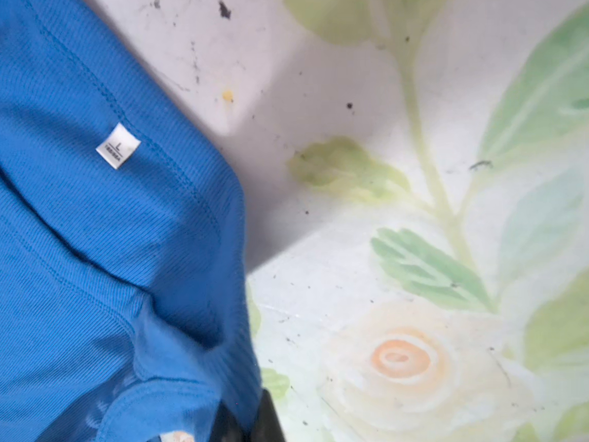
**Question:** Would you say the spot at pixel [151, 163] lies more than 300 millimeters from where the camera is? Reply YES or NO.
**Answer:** NO

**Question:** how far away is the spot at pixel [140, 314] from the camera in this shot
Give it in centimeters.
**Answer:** 16.7 centimeters, roughly.

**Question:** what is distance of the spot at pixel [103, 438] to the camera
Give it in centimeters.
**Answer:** The camera is 20.3 centimeters from the spot at pixel [103, 438].

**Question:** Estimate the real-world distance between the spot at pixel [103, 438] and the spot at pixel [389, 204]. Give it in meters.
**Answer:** Around 0.213 meters.

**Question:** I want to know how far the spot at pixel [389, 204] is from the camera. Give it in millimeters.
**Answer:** About 131 millimeters.

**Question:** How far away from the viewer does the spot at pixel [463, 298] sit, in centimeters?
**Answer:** Around 14.1 centimeters.

